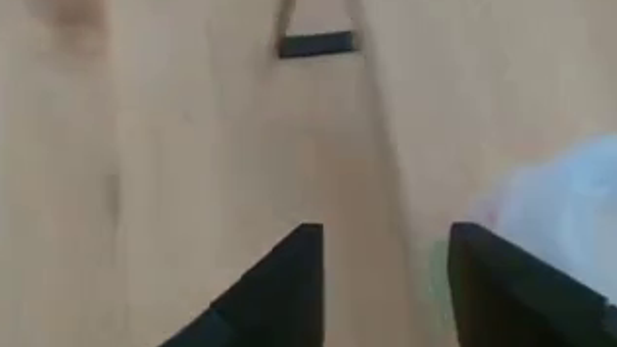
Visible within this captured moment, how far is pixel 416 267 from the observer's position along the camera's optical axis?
14.7cm

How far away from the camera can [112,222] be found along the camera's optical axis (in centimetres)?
28.6

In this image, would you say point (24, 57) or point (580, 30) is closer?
point (580, 30)

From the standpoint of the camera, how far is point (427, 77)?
0.518ft

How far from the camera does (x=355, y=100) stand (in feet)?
1.031

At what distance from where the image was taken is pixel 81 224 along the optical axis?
0.932 feet

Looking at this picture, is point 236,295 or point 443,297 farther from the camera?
point 443,297

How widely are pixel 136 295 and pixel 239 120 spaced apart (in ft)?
0.300

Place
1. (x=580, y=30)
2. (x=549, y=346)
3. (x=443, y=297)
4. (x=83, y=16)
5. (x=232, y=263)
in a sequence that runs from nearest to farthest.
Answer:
(x=549, y=346)
(x=443, y=297)
(x=580, y=30)
(x=232, y=263)
(x=83, y=16)

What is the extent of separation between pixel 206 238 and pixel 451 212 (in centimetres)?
16.1

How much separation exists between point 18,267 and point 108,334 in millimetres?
48

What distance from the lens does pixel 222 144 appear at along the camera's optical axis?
30.1 centimetres

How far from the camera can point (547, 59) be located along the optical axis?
163 millimetres

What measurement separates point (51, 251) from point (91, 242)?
0.017 meters

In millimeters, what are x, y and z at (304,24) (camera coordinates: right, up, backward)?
(-2, 76, -323)

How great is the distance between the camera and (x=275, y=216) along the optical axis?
0.966ft

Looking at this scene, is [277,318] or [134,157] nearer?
[277,318]

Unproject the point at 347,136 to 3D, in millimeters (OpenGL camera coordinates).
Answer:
(19, 18, -309)

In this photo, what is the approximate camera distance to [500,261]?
3.55 inches

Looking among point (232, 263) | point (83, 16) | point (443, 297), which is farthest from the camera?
point (83, 16)

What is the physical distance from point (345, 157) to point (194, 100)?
7.7 cm

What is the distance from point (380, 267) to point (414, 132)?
15.0 centimetres

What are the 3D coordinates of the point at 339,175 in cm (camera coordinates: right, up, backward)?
(1.5, -0.1, -30.3)
